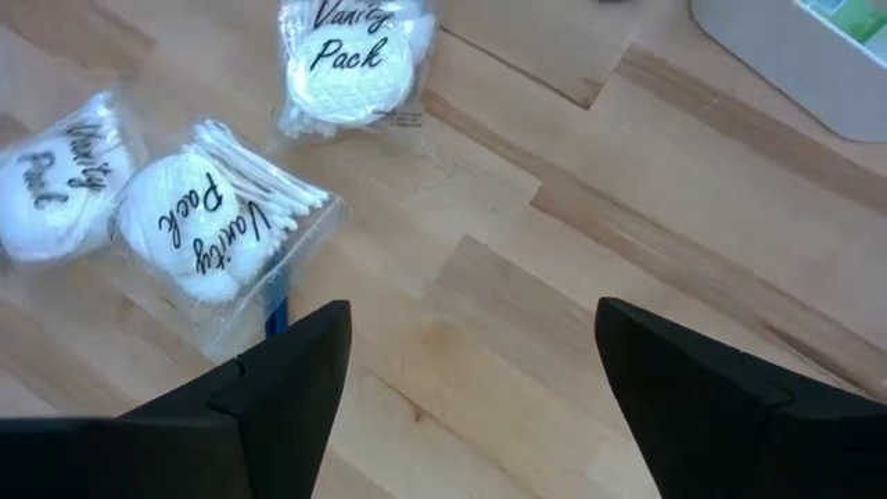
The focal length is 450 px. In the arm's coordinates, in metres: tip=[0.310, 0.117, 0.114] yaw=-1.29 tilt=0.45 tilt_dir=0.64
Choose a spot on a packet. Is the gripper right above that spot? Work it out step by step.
Packet: pixel (355, 42)
Spot straight below the gripper: (502, 298)
Error right in the picture: about -0.070 m
Error up in the picture: about 0.128 m
Picture right, in the arm's axes = (cos(yaw), sin(yaw)) = (cos(-1.29), sin(-1.29)) = (0.277, -0.961)
Picture up, in the arm's axes = (-sin(yaw), cos(yaw)) = (0.961, 0.277)
Move = error right * picture right + error up * picture up = -0.070 * (0.277, -0.961) + 0.128 * (0.961, 0.277) = (0.104, 0.103) m
Target = tip + move = (0.310, 0.117) + (0.104, 0.103) = (0.414, 0.220) m
Distance to move = sqrt(0.104^2 + 0.103^2) = 0.146 m
Lined up (within 0.02 m)? 0.146 >= 0.02, so no
